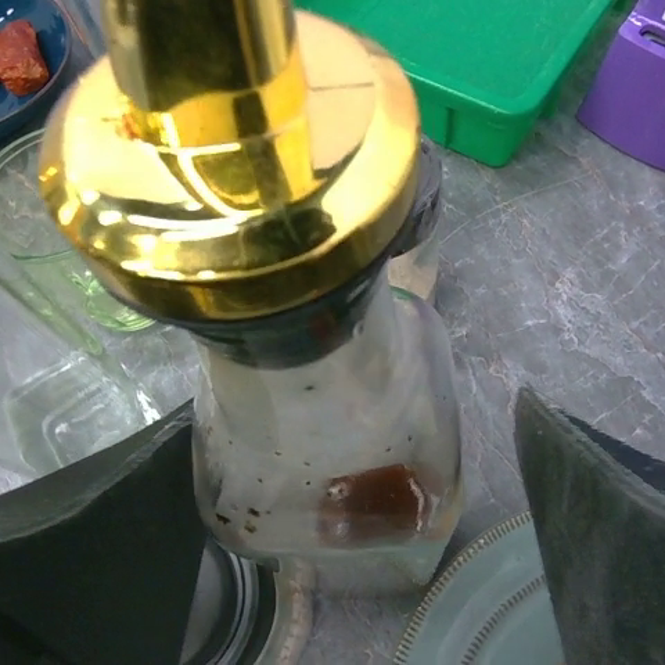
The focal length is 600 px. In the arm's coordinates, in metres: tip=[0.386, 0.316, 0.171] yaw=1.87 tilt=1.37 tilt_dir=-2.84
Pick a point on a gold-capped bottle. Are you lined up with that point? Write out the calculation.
Gold-capped bottle: pixel (227, 173)
Going straight down, the gripper lands at: (368, 402)
Offset right in the image ≈ -0.013 m
Offset up in the image ≈ -0.009 m, after correcting for the viewing angle (in raw pixels, the point is above the landing spot)
Image right, in the arm's axes = (cos(yaw), sin(yaw)) = (cos(1.87), sin(1.87)) = (-0.295, 0.956)
Image up, in the arm's axes = (-sin(yaw), cos(yaw)) = (-0.956, -0.295)
Move = offset right · image right + offset up · image up = -0.013 · (-0.295, 0.956) + (-0.009) · (-0.956, -0.295) = (0.012, -0.010) m
New position = tip + move = (0.386, 0.316) + (0.012, -0.010) = (0.398, 0.306) m
Length of the move = √(0.012² + (-0.010)²) = 0.016 m
Lined up (within 0.02 m)? 0.016 < 0.02, so yes
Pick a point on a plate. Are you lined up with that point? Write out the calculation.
Plate: pixel (485, 619)
Going straight down, the gripper lands at: (368, 402)
Offset right in the image ≈ 0.047 m
Offset up in the image ≈ -0.043 m
Image right, in the arm's axes = (cos(yaw), sin(yaw)) = (cos(1.87), sin(1.87)) = (-0.295, 0.956)
Image up, in the arm's axes = (-sin(yaw), cos(yaw)) = (-0.956, -0.295)
Move = offset right · image right + offset up · image up = 0.047 · (-0.295, 0.956) + (-0.043) · (-0.956, -0.295) = (0.027, 0.058) m
New position = tip + move = (0.386, 0.316) + (0.027, 0.058) = (0.413, 0.374) m
Length of the move = √(0.027² + 0.058²) = 0.064 m
Lined up (within 0.02 m)? 0.064 ≥ 0.02, so no
